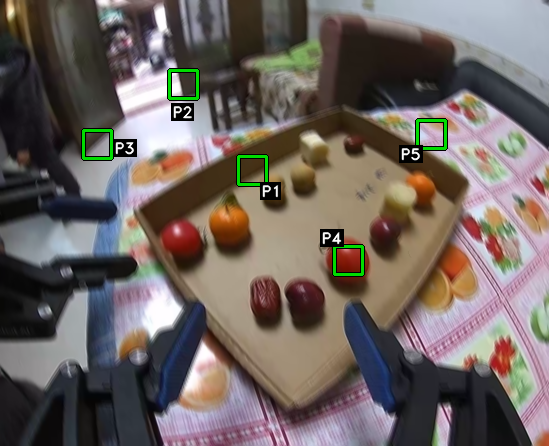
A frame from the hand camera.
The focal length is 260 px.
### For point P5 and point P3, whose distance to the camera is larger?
point P3

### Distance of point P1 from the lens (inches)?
11.3

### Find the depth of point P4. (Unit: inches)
7.1

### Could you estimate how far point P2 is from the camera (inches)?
102.4

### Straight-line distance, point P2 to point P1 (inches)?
117.9

